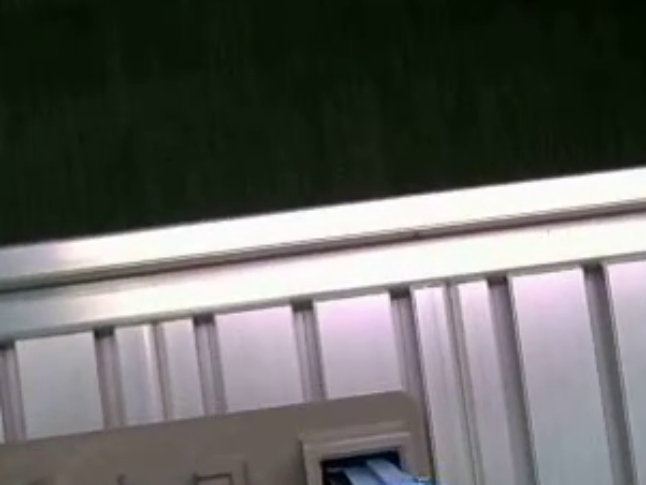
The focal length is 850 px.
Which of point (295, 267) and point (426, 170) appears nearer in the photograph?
point (295, 267)

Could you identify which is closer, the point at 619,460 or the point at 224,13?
the point at 619,460

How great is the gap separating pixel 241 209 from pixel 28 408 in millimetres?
819

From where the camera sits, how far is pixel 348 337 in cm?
33.8

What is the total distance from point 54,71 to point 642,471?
1.017m

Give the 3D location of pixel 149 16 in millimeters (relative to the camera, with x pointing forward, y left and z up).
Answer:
(1185, 233, 302)

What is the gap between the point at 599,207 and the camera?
0.349 m

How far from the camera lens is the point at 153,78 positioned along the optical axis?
1.169 meters

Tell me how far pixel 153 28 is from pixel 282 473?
96.3 centimetres

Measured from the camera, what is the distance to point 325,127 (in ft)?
3.820

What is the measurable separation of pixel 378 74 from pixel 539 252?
0.866 meters

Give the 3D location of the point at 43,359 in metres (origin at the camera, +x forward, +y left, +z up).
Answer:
(0.333, 0.110, -0.046)

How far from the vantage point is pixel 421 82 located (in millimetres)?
1180

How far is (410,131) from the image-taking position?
1.167 metres

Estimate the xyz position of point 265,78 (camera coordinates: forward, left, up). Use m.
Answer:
(1.175, 0.077, 0.218)

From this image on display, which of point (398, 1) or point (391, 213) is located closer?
point (391, 213)

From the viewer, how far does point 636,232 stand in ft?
1.143

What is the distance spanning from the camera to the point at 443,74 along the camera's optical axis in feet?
3.884

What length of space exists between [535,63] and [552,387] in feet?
3.042

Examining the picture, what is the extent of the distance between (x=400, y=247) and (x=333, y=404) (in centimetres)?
6.9

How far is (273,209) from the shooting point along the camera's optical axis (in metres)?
1.143
